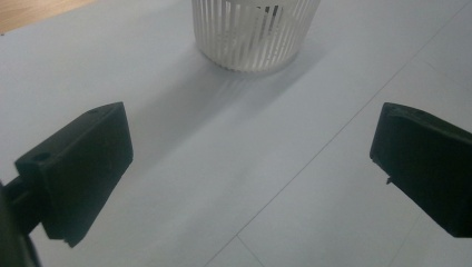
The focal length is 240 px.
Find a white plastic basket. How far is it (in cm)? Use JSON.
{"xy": [251, 31], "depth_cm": 19.9}
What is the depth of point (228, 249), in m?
0.171
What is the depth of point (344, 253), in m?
0.177
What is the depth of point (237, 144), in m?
0.213
